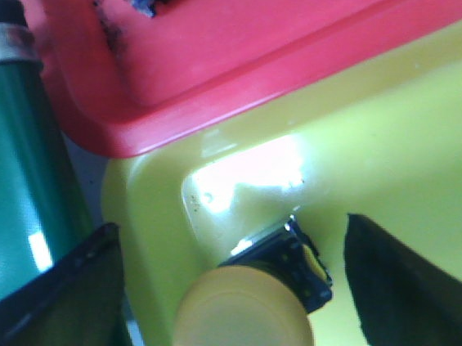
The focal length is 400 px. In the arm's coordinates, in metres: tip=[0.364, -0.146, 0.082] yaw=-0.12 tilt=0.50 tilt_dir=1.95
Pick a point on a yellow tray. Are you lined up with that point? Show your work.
Yellow tray: at (387, 141)
Spot straight below the gripper: (240, 250)
Error right in the image ≈ 0.048 m
Error up in the image ≈ 0.034 m
Image right, in the arm's axes = (cos(yaw), sin(yaw)) = (cos(-0.12), sin(-0.12)) = (0.993, -0.120)
Image up, in the arm's axes = (-sin(yaw), cos(yaw)) = (0.120, 0.993)
Move = error right × image right + error up × image up = 0.048 × (0.993, -0.120) + 0.034 × (0.120, 0.993) = (0.052, 0.028) m
Target = tip + move = (0.364, -0.146) + (0.052, 0.028) = (0.416, -0.118) m
Distance to move = √(0.052² + 0.028²) = 0.059 m
Lined up (within 0.02 m)? 0.059 ≥ 0.02, so no
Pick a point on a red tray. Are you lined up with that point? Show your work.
Red tray: at (263, 24)
Spot straight below the gripper: (240, 250)
Error right in the image ≈ -0.003 m
Error up in the image ≈ 0.088 m
Image right, in the arm's axes = (cos(yaw), sin(yaw)) = (cos(-0.12), sin(-0.12)) = (0.993, -0.120)
Image up, in the arm's axes = (-sin(yaw), cos(yaw)) = (0.120, 0.993)
Move = error right × image right + error up × image up = -0.003 × (0.993, -0.120) + 0.088 × (0.120, 0.993) = (0.008, 0.088) m
Target = tip + move = (0.364, -0.146) + (0.008, 0.088) = (0.372, -0.058) m
Distance to move = √(0.008² + 0.088²) = 0.088 m
Lined up (within 0.02 m)? 0.088 ≥ 0.02, so no
